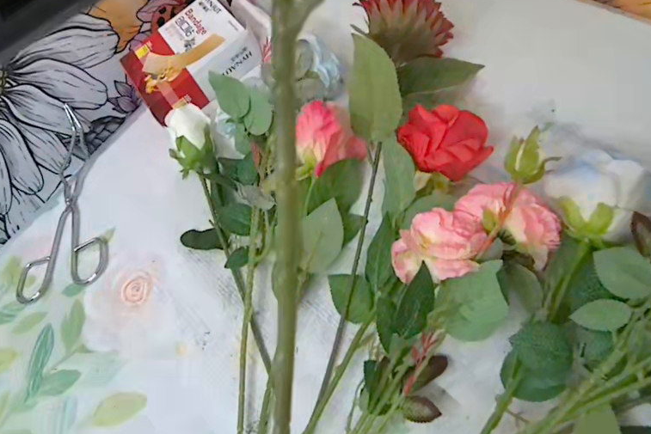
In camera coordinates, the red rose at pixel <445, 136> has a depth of 457 millimeters.
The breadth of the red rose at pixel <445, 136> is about 66 millimeters.
